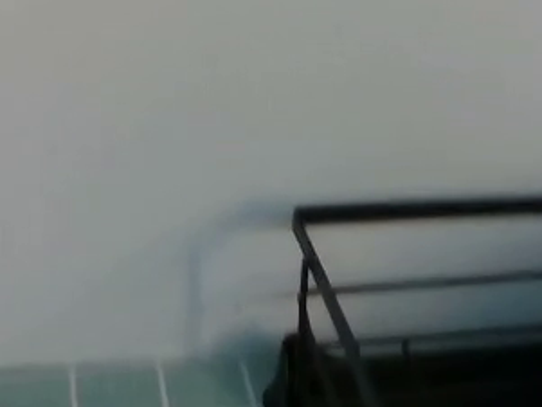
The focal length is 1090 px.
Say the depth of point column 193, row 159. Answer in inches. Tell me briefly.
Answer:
Somewhere near 22.7 inches.
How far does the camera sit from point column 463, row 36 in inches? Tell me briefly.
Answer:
I'd say 21.9 inches.
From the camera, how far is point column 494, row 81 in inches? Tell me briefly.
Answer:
It's 22.6 inches away.
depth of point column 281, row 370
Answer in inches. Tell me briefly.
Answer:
I'd estimate 24.9 inches.
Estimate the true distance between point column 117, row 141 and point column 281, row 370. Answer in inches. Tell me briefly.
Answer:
Best guess: 6.6 inches.
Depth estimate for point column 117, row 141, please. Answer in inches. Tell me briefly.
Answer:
Maybe 22.2 inches.
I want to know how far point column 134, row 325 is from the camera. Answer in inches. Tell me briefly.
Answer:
I'd estimate 25.2 inches.
